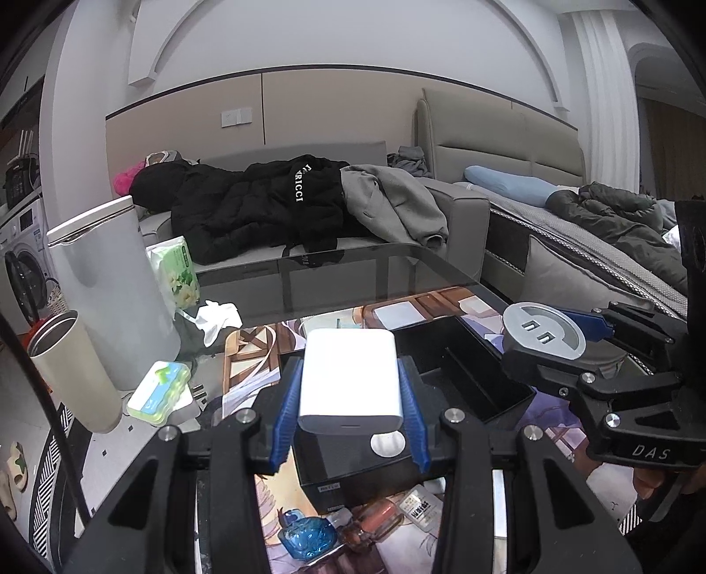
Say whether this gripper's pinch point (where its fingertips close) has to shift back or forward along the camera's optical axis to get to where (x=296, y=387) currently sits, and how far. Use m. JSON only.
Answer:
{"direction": "back", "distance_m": 0.030}

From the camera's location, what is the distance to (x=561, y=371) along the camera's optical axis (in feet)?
0.312

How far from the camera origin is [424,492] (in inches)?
6.00

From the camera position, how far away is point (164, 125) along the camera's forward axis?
1.020 metres

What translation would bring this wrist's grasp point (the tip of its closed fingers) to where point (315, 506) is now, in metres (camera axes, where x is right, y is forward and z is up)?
(-0.023, 0.007, -0.106)

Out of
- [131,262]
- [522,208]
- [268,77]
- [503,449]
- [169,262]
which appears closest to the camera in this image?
[503,449]

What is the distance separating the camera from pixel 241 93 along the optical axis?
1.077 metres

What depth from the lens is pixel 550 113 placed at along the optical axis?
1457mm

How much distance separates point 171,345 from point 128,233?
0.164m

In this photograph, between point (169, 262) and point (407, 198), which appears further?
point (407, 198)

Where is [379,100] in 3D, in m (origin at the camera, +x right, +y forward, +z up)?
(0.159, 1.251, 1.094)

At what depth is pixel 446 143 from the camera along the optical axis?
1.307 m

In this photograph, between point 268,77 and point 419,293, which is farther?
point 268,77

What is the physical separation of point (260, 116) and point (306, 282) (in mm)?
1220

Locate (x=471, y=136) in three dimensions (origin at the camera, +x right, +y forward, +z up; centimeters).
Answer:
(72.9, 132.2, 94.9)

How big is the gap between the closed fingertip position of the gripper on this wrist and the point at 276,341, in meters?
0.235

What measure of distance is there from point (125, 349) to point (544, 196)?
64.31 inches

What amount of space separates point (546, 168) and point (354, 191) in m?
1.747

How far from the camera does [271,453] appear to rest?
0.066 metres

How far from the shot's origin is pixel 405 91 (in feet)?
4.080

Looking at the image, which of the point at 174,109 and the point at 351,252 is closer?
the point at 351,252

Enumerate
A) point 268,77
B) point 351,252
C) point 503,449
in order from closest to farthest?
point 503,449 → point 351,252 → point 268,77

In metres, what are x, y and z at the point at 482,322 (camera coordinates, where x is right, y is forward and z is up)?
(0.191, 0.360, -0.042)

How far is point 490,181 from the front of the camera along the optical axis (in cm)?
115.7

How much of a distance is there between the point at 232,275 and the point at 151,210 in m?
0.750

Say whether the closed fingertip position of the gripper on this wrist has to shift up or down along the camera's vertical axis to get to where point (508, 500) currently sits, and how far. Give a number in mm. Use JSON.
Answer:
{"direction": "down", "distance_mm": 28}

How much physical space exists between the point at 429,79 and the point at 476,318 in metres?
1.616
